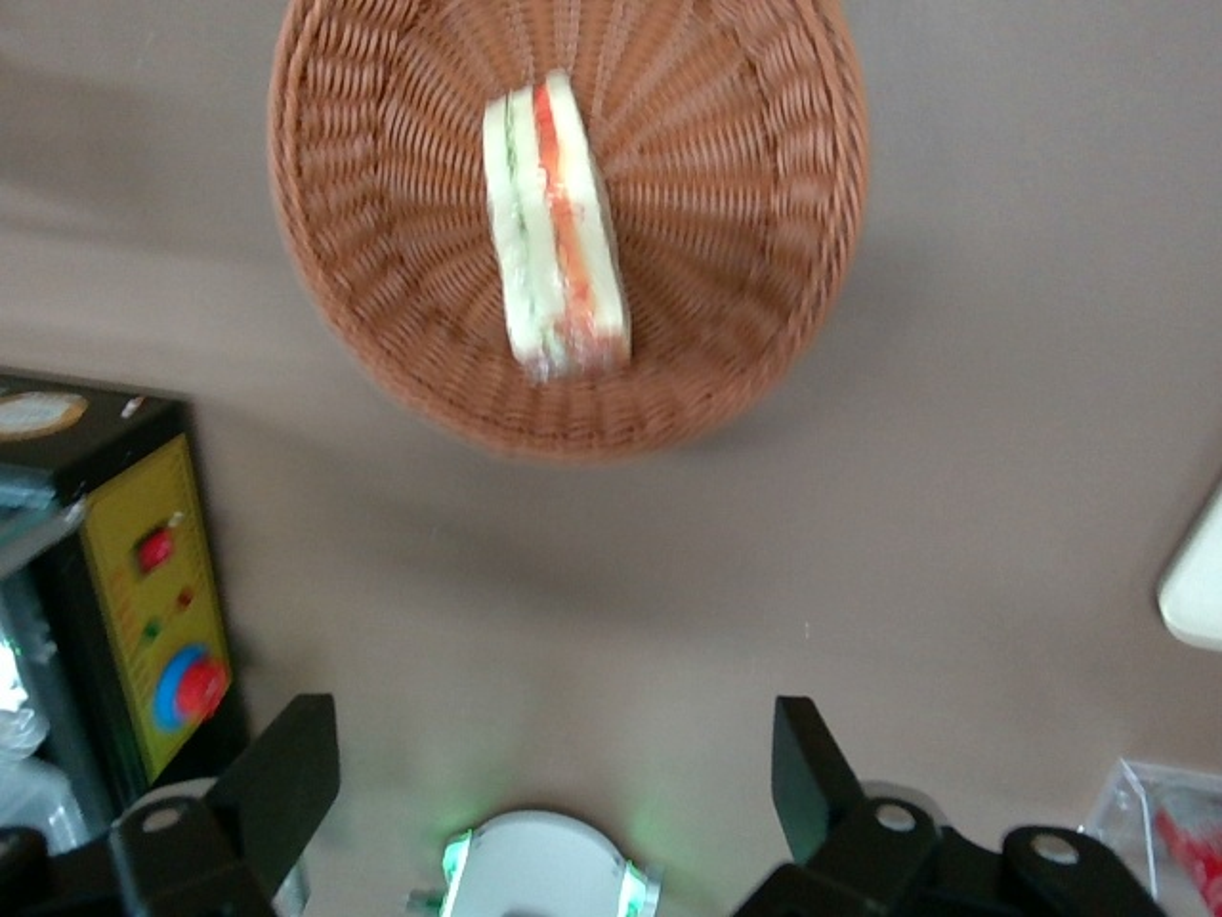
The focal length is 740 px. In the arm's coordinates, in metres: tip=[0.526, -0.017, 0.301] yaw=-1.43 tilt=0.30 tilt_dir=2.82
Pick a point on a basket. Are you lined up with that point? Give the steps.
Basket: at (764, 289)
Where the gripper would land: (662, 339)
Gap right in the picture ≈ 0.056 m
Gap up in the picture ≈ 0.033 m
Picture right, in the arm's axes = (cos(yaw), sin(yaw)) = (cos(-1.43), sin(-1.43)) = (0.140, -0.990)
Picture up, in the arm's axes = (-sin(yaw), cos(yaw)) = (0.990, 0.140)
Move = gap right * picture right + gap up * picture up = 0.056 * (0.140, -0.990) + 0.033 * (0.990, 0.140) = (0.041, -0.051) m
Target = tip + move = (0.526, -0.017) + (0.041, -0.051) = (0.567, -0.068) m
Length of the move = sqrt(0.041^2 + (-0.051)^2) = 0.065 m
Lined up (within 0.02 m)? 0.065 >= 0.02, so no
